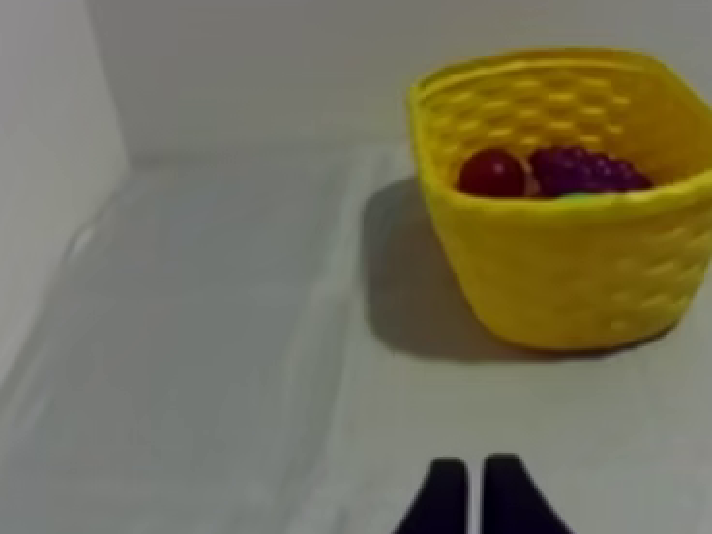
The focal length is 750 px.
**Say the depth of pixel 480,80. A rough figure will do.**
56 centimetres

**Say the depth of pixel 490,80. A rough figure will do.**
56 centimetres

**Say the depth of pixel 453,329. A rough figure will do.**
45 centimetres

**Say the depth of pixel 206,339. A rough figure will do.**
50 centimetres

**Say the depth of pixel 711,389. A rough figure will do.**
37 centimetres

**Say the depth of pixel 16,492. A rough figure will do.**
41 centimetres

